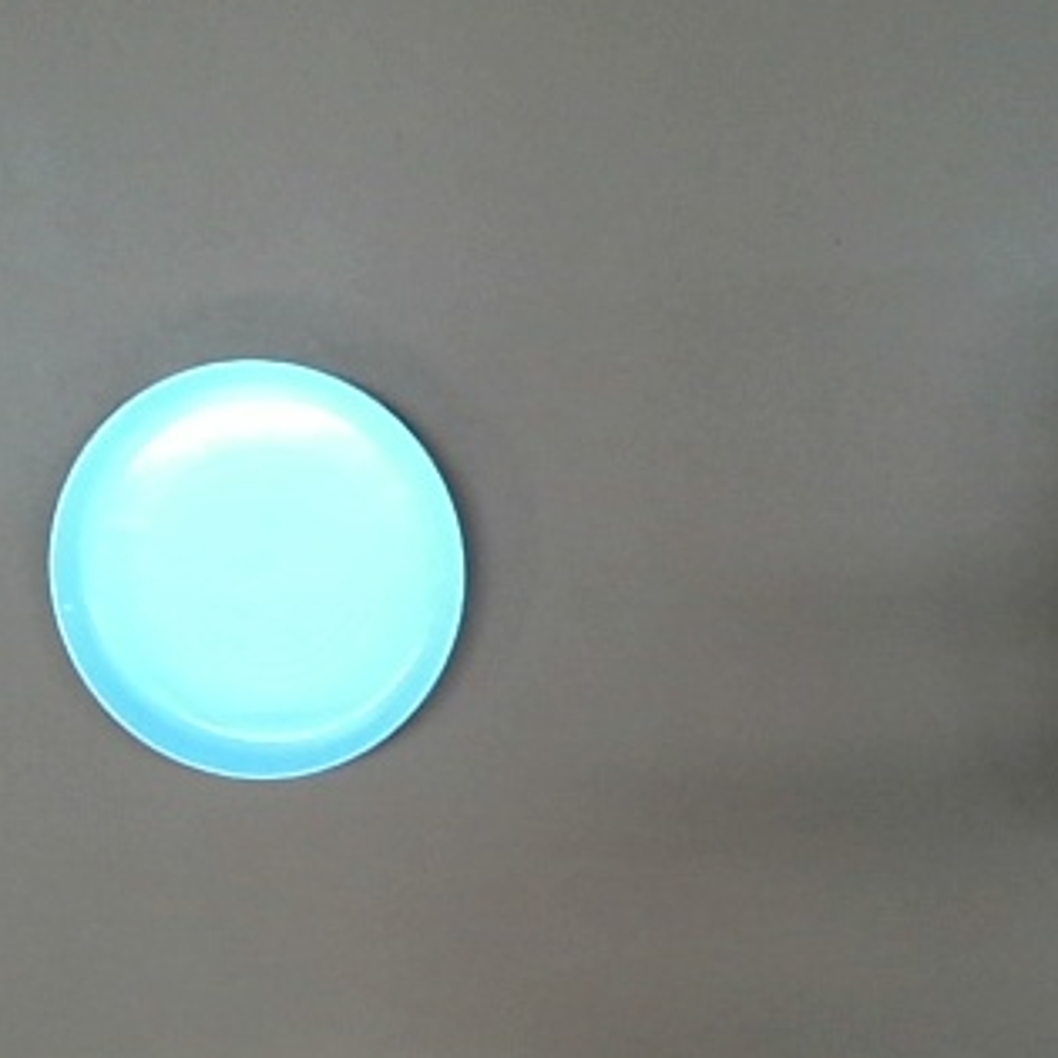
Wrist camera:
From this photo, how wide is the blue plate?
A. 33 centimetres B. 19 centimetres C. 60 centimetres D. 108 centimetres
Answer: B
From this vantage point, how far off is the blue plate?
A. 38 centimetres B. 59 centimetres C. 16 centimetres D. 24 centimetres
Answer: B
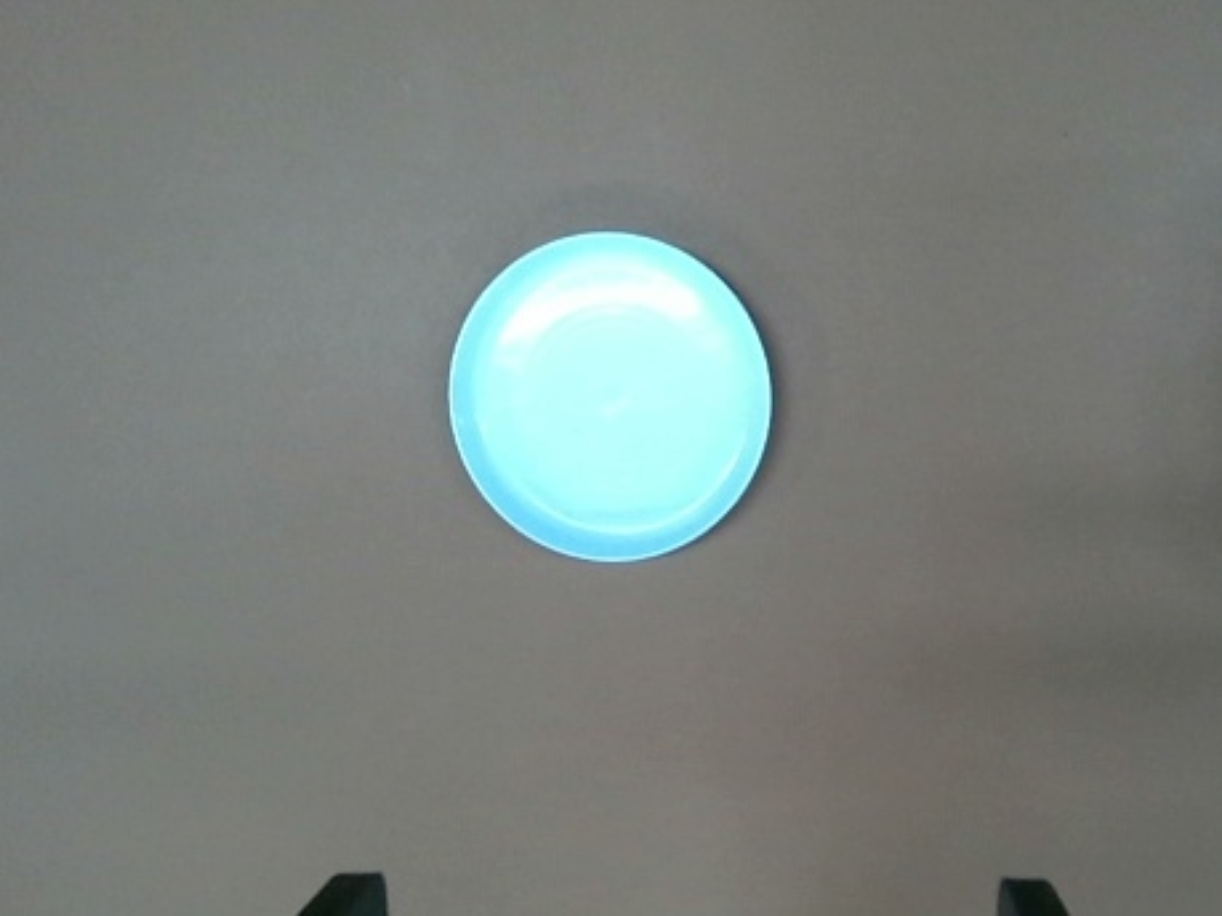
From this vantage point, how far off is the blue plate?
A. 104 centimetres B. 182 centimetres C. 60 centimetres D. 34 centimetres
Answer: C
